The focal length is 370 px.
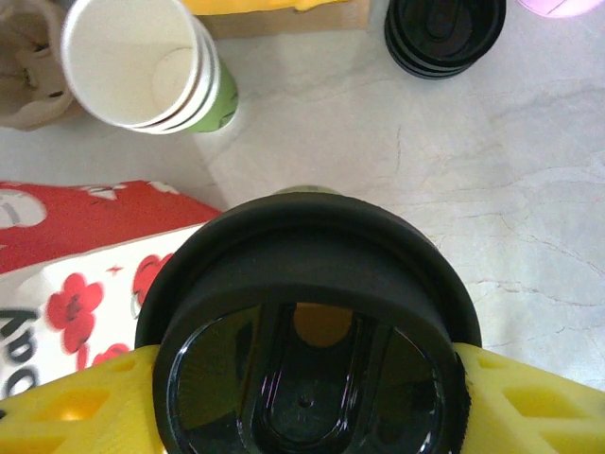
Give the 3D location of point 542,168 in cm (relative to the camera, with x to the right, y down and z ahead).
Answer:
(22.5, -5.5, 34.0)

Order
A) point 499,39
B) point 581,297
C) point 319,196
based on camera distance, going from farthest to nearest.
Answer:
point 581,297, point 499,39, point 319,196

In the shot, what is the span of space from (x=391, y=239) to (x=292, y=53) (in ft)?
1.03

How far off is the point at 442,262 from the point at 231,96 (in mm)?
278

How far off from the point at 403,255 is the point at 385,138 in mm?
287

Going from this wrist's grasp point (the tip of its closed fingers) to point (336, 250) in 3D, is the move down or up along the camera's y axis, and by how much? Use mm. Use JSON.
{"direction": "up", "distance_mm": 30}

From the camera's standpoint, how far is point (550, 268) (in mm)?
352

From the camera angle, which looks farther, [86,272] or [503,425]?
[86,272]

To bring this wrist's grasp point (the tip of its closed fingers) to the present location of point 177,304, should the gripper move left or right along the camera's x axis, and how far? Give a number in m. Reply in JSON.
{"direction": "left", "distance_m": 0.032}

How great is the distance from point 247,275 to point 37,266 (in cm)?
14.9

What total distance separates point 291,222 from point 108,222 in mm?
188

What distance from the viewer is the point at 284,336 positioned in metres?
0.08

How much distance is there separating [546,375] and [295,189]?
30.9cm

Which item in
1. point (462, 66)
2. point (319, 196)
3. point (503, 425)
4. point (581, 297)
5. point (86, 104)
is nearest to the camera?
point (503, 425)

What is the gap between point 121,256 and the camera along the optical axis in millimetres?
218

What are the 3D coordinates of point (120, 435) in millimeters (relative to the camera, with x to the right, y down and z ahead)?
(-33, 38, 68)

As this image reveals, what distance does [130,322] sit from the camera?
0.748 ft

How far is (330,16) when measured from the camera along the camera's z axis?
0.31 metres

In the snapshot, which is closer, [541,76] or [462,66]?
[462,66]

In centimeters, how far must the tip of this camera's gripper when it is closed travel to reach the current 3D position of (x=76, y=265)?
15.2

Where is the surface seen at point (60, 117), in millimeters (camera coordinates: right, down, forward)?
(-216, -101, 335)

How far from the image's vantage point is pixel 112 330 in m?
0.21

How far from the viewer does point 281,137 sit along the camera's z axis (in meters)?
0.36

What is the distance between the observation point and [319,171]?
0.36 m

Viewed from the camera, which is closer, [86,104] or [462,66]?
[86,104]

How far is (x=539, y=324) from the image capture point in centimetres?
36.1

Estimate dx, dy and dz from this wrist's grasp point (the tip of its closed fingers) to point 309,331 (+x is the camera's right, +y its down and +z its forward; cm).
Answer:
(0.1, -1.3, -1.3)
